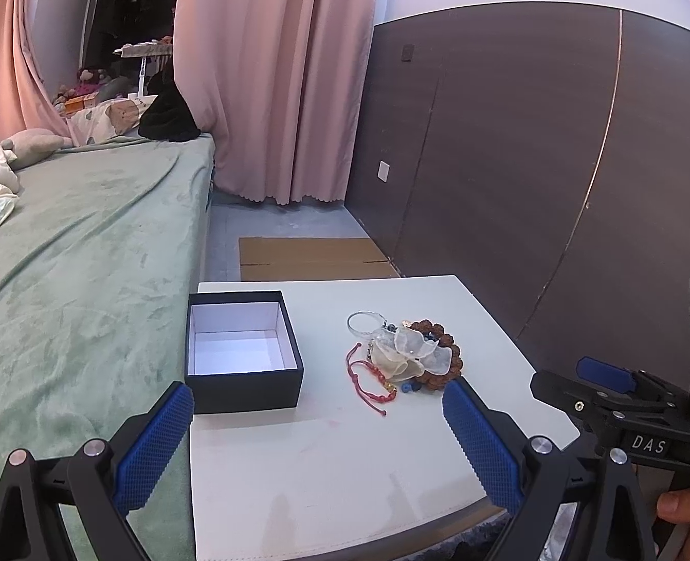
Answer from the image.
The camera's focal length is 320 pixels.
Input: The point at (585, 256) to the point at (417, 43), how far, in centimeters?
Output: About 113 cm.
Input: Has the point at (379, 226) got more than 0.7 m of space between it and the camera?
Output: Yes.
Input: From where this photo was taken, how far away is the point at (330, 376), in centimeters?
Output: About 34 cm.
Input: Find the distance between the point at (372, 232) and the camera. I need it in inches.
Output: About 65 in.
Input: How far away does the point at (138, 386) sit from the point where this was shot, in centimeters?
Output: About 26 cm.
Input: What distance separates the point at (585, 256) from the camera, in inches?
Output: About 23 in.
